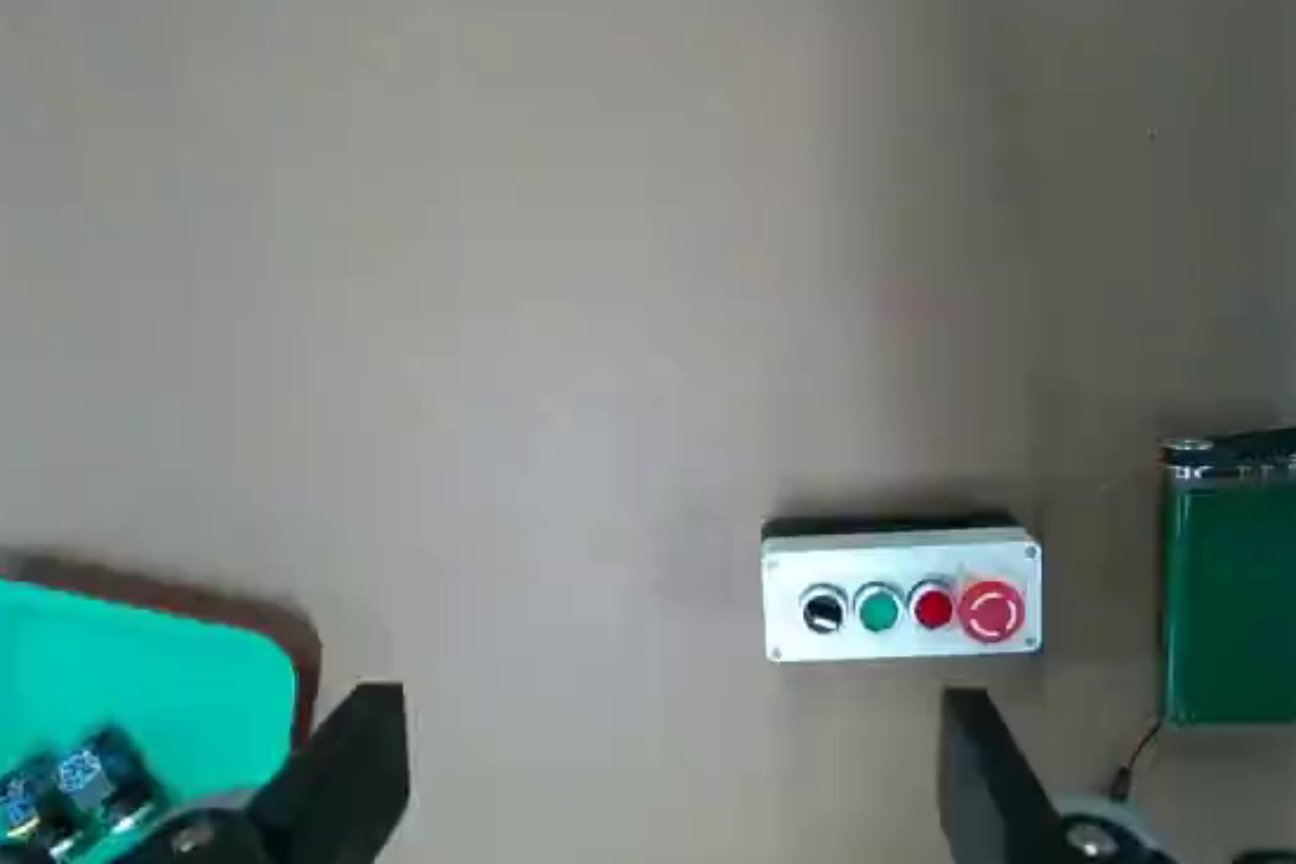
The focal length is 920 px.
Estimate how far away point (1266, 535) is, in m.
0.548
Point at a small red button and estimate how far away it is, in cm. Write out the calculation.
Position in the image: (993, 610)
Edge pixels: (957, 610), (1023, 610)
Span in pixels = 1023 - 957 = 66 px
Real span ≈ 3.9 cm
Depth = focal length * real span / span in pixels = 920 * 3.9 / 66 = 54.4 cm
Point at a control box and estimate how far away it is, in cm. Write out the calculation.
Position in the image: (851, 592)
Edge pixels: (764, 593), (1040, 587)
Span in pixels = sqrt((1040 - 764)^2 + (593 - 587)^2) = 276 px
Real span ≈ 16.8 cm
Depth = focal length * real span / span in pixels = 920 * 16.8 / 276 = 56.0 cm
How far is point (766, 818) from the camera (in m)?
0.658
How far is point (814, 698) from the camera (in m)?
0.643
